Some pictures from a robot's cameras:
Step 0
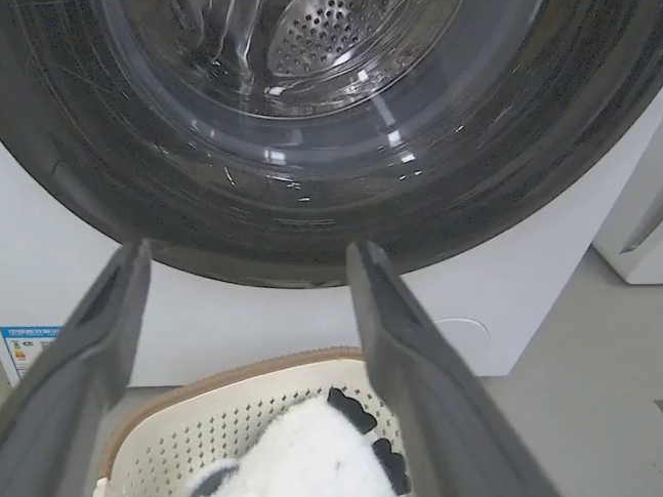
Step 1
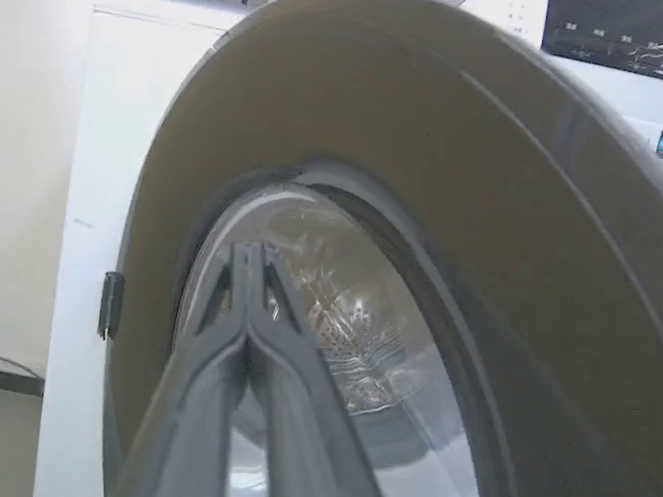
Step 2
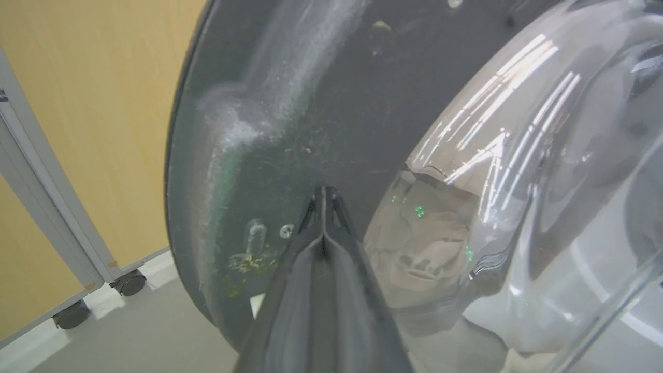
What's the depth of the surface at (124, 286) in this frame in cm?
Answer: Approx. 63.0 centimetres.
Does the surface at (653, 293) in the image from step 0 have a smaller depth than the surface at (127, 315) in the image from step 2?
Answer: No.
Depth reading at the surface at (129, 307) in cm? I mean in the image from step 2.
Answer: Approx. 61.7 centimetres.
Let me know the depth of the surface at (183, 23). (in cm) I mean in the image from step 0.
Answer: Approx. 35.6 centimetres.
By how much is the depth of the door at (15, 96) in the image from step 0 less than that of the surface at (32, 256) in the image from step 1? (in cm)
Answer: 67.1 centimetres.
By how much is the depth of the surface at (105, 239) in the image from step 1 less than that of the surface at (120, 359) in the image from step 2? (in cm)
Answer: 8.2 centimetres.
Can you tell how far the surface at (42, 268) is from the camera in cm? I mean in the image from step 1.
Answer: Approx. 97.8 centimetres.
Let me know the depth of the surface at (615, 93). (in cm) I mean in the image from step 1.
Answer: Approx. 48.2 centimetres.
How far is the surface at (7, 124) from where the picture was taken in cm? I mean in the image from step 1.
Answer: Approx. 90.5 centimetres.
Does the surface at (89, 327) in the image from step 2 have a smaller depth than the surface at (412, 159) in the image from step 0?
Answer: No.
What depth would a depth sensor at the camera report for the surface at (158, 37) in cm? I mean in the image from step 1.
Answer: Approx. 41.8 centimetres.
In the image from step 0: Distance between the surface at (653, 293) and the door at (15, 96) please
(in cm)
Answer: Approx. 96.7 centimetres.
